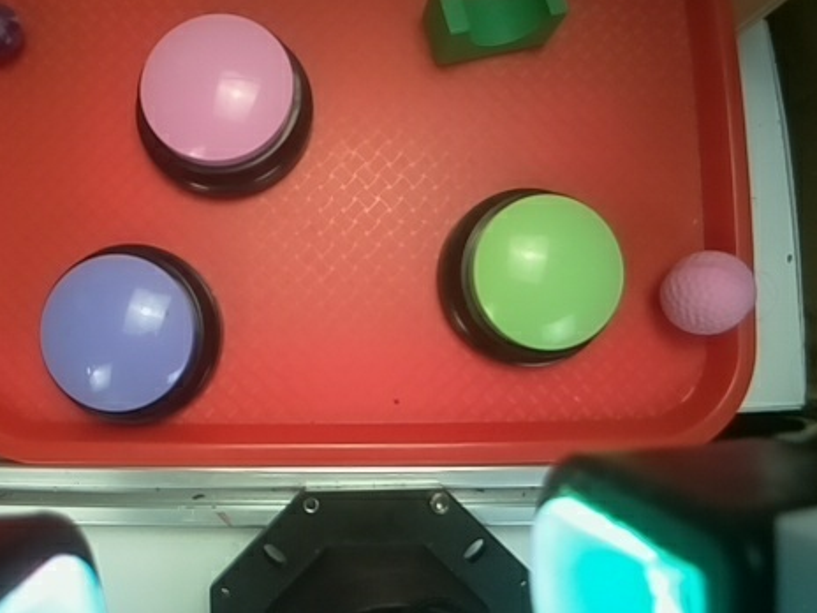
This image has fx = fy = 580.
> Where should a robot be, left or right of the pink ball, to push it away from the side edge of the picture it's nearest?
right
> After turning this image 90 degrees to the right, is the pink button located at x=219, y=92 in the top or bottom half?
top
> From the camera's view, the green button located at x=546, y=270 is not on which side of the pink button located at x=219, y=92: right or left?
left
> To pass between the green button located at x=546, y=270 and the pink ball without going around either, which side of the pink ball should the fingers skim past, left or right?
left
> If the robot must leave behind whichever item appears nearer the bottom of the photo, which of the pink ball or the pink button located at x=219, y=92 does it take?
the pink button
